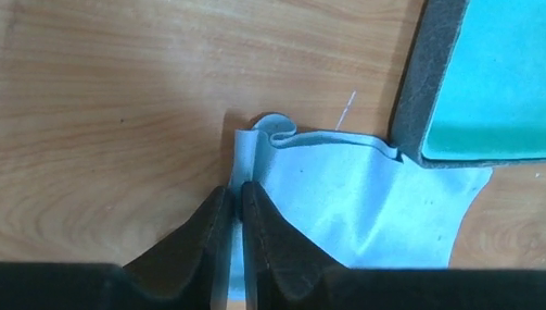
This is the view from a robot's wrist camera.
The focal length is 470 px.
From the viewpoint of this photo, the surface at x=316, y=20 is 138 millimeters away.
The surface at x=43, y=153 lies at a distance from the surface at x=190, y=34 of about 51 millimeters.
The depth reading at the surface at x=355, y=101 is 160 millimeters.
